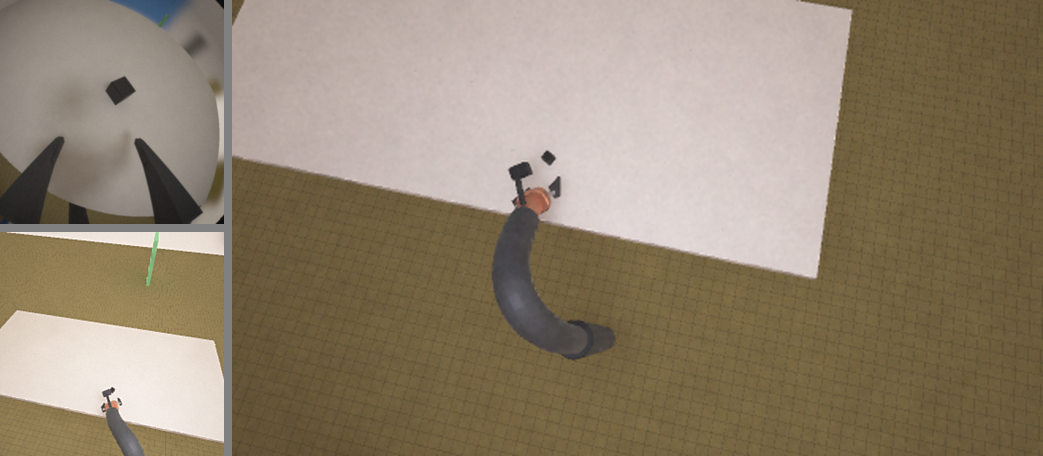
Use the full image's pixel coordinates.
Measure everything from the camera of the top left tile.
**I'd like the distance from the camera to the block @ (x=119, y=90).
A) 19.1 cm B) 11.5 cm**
B

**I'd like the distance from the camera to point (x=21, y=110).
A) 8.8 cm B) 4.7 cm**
A

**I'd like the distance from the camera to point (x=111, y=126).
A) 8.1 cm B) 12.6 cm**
B

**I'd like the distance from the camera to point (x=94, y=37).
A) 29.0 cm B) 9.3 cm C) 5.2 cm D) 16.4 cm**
D

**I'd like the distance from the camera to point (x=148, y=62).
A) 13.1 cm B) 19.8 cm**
B

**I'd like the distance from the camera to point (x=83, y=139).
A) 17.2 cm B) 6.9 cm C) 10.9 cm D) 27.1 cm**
C

